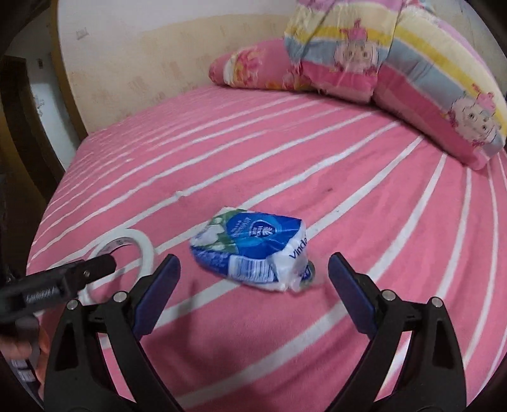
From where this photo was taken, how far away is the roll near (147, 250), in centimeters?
Maybe 16.3 centimeters.

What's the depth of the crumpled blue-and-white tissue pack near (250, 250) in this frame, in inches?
It's about 5.2 inches away.

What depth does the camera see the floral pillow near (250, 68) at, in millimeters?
Depth: 584 millimeters.

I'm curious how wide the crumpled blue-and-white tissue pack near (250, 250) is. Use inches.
About 2.2 inches.

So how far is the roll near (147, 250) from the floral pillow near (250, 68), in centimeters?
Best guess: 68.4 centimeters.

